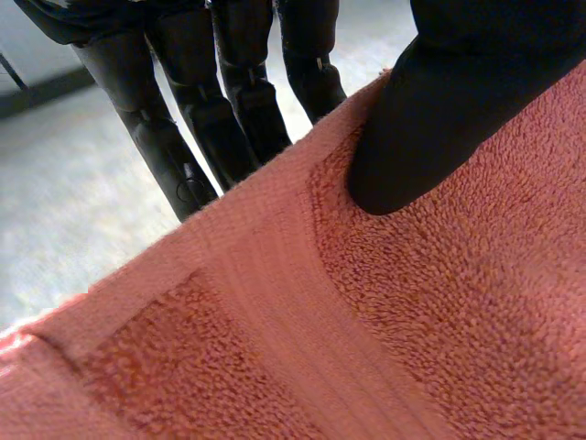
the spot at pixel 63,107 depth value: 114cm
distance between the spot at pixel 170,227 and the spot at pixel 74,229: 22cm
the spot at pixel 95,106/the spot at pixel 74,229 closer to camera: The spot at pixel 74,229
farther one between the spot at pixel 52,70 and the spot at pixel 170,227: The spot at pixel 52,70
